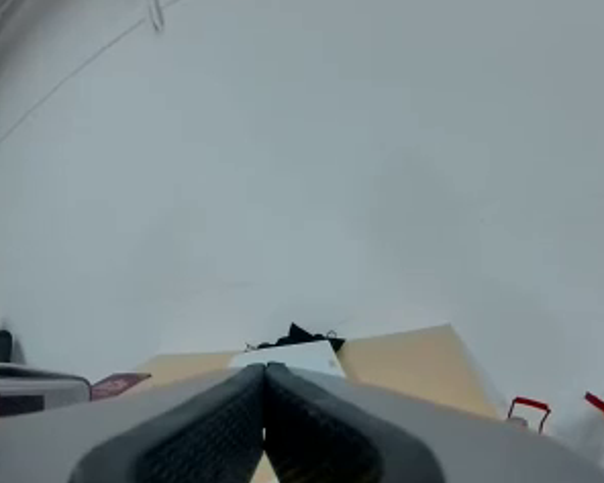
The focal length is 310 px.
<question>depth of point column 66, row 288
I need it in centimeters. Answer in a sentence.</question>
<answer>Looking through the camera, point column 66, row 288 is about 117.3 cm away.</answer>
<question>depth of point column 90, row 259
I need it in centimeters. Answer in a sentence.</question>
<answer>Looking through the camera, point column 90, row 259 is about 111.1 cm away.</answer>
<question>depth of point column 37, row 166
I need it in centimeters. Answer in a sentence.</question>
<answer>Looking through the camera, point column 37, row 166 is about 118.7 cm away.</answer>
